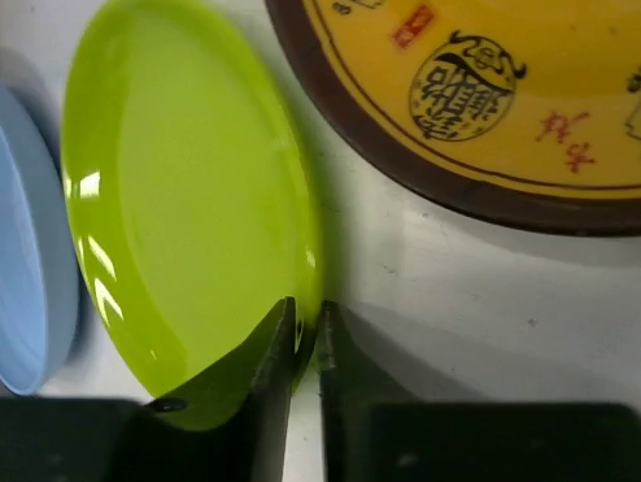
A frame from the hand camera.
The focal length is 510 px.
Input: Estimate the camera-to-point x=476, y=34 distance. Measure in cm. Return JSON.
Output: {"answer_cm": 10.3}
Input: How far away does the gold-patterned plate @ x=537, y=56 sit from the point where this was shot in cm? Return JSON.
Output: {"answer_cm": 9.5}
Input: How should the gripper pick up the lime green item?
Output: Pinch it gently by the rim and keep it steady while lifting so it doesn't slip.
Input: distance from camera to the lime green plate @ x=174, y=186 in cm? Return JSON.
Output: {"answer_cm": 19.4}
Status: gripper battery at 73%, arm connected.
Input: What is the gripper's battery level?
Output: 73%
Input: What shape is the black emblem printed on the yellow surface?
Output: The black emblem is round.
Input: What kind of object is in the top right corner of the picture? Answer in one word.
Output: Plate
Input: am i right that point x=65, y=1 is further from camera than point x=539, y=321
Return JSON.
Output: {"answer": true}
